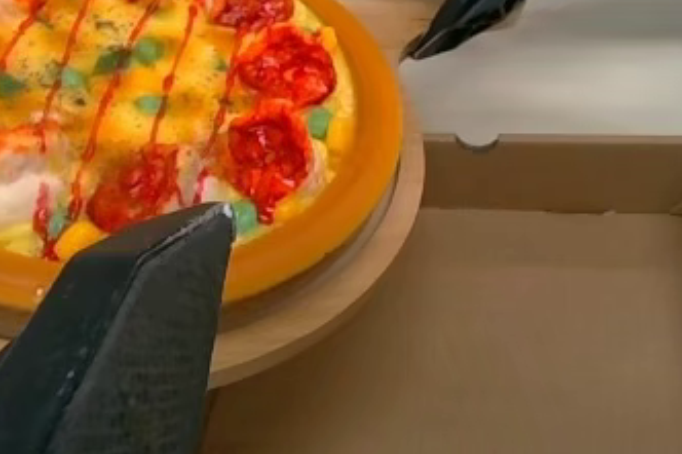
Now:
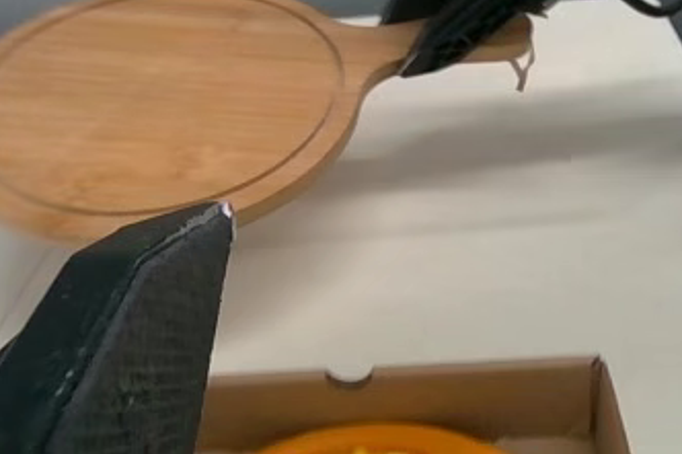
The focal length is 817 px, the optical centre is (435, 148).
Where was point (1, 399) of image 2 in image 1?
on the gripper
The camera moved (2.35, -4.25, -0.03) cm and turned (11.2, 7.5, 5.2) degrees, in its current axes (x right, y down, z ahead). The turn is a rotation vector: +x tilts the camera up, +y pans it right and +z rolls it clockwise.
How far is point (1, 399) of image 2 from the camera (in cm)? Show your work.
In image 1: it moves with the camera, so can't triangulate
Depth by eye ≈ 6.1 cm
